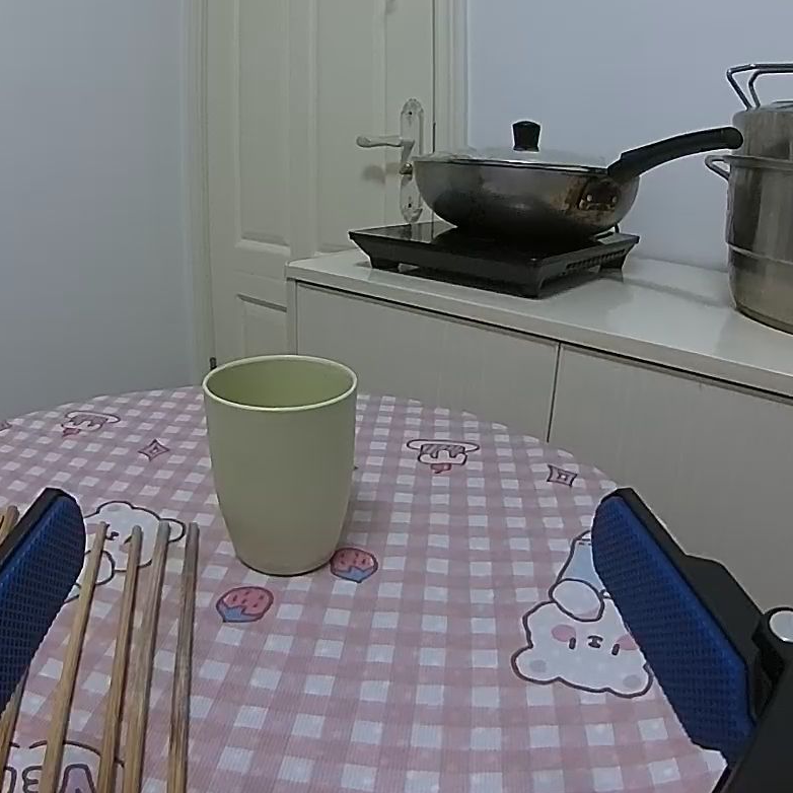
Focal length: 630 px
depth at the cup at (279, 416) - 27.9 cm
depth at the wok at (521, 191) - 70.5 cm
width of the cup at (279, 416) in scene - 7.0 cm
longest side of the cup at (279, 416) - 12.1 cm
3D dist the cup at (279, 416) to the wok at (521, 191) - 52.7 cm
